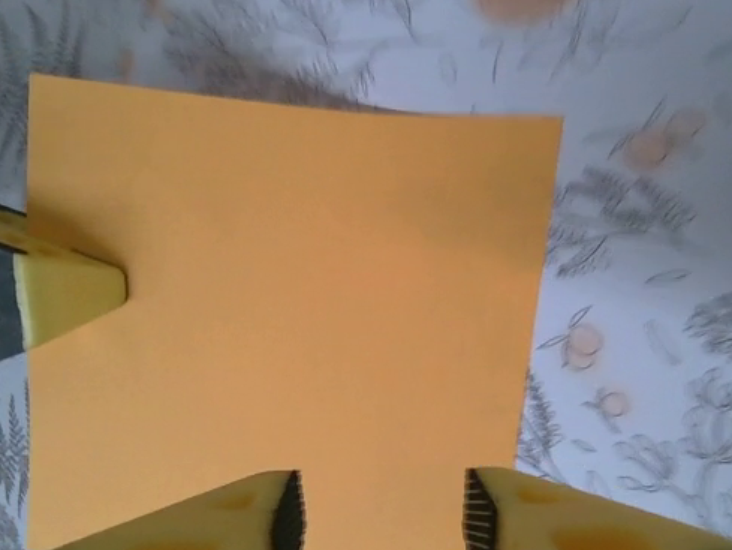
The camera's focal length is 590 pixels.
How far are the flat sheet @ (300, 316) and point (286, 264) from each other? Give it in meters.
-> 0.020 m
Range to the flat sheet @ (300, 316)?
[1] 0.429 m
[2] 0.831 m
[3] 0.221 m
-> [3] 0.221 m
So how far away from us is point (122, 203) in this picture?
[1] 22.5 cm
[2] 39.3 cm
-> [1] 22.5 cm
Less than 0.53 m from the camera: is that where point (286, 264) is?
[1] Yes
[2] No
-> [1] Yes
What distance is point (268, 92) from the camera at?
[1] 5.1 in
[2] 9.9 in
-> [2] 9.9 in
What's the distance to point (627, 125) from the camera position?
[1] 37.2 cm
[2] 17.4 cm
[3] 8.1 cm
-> [2] 17.4 cm
